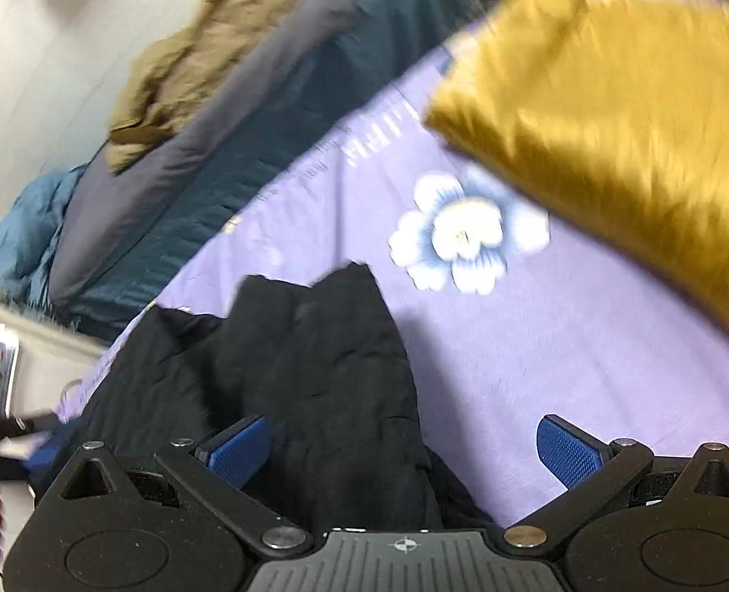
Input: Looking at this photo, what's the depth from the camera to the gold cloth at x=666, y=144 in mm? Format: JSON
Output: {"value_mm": 202}
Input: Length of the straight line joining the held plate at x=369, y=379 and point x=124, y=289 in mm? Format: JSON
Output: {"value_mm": null}
